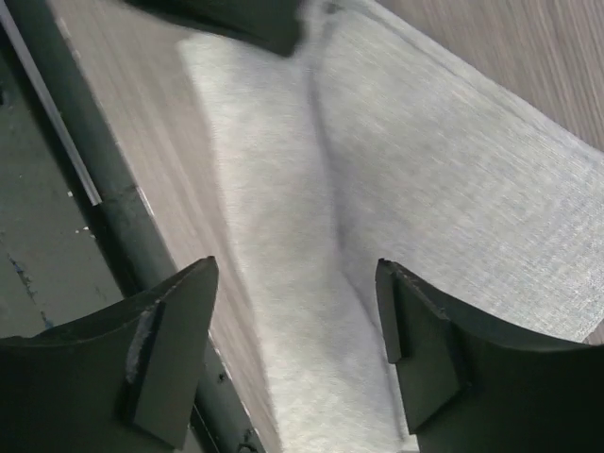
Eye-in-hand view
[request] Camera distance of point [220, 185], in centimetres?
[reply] 20.7 centimetres.
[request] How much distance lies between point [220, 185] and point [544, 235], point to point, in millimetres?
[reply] 175 millimetres.
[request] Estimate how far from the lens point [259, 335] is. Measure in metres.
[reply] 0.224 metres.
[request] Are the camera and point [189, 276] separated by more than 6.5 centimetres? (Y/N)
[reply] Y.
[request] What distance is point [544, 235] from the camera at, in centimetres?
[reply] 19.1 centimetres.
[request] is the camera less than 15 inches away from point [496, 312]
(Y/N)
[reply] Y.
